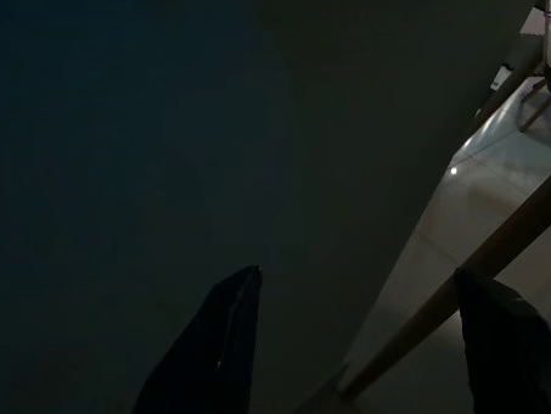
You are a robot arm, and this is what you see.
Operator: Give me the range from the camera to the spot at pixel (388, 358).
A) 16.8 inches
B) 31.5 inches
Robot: B
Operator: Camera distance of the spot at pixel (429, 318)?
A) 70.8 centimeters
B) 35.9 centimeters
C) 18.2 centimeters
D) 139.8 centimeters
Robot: A
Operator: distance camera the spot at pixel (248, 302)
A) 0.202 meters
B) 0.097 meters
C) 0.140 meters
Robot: B
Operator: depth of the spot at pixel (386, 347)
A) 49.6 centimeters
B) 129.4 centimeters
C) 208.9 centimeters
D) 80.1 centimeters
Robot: D
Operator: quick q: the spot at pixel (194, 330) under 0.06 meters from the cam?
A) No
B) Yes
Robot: A
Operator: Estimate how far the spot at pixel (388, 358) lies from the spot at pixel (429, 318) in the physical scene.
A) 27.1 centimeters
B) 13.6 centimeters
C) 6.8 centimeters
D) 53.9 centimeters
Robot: B
